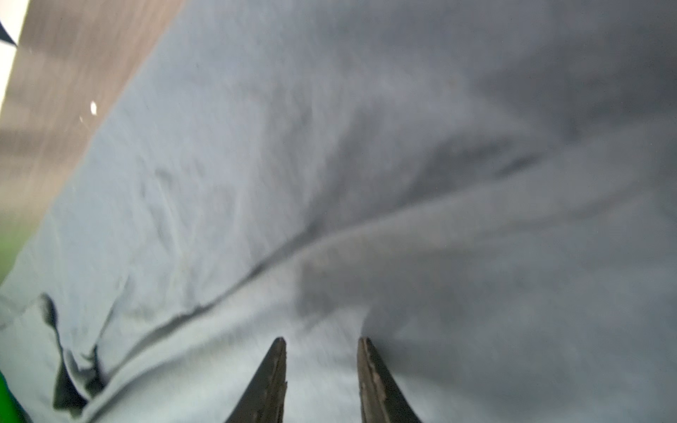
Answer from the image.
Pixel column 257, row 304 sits 0.117m from the camera.
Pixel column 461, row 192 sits 0.076m from the camera.
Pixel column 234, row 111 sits 0.109m from the camera.
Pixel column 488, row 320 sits 0.078m from the camera.
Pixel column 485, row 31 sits 0.068m from the camera.
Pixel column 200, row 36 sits 0.112m from the camera.
